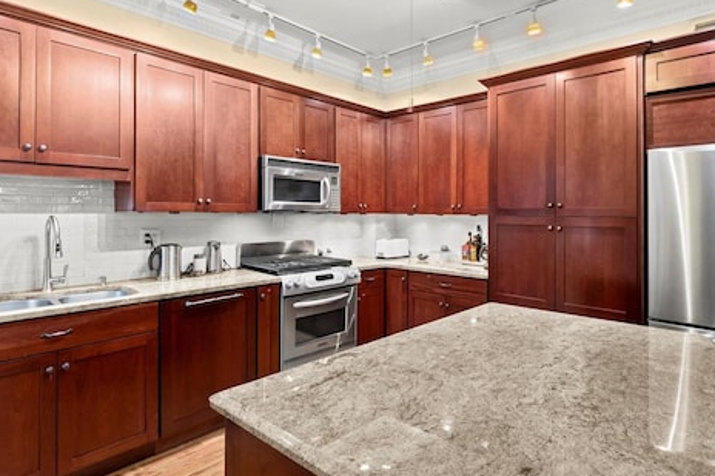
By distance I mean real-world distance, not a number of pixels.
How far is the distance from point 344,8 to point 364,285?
2276 mm

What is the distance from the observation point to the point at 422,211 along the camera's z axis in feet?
13.6

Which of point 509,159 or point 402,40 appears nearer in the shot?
point 509,159

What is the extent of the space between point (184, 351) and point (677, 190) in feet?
10.2

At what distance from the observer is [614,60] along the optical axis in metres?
2.59

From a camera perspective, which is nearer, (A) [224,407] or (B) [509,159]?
(A) [224,407]

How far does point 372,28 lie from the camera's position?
3.49m

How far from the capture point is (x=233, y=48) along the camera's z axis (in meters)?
3.53

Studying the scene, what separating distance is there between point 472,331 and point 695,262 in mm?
1707

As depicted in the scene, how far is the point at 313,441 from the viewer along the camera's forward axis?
88cm

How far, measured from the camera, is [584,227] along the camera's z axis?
9.04 ft

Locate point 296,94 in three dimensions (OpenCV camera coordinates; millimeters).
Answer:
(-505, -1228, 3602)

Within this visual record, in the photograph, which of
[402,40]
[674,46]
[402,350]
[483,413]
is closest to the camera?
[483,413]

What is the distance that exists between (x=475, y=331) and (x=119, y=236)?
8.26 ft

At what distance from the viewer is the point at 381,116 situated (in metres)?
4.34

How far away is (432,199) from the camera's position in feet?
13.3

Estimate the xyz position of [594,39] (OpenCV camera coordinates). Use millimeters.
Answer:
(1929, -1618, 3223)

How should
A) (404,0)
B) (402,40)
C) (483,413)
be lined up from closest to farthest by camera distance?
(483,413) < (404,0) < (402,40)

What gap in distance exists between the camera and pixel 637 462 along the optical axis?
751mm

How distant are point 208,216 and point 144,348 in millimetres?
1210

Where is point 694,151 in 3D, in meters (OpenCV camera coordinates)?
(1.97, -0.50, 2.31)

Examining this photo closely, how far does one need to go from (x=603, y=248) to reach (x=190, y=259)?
2.94 m

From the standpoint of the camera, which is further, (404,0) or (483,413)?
(404,0)
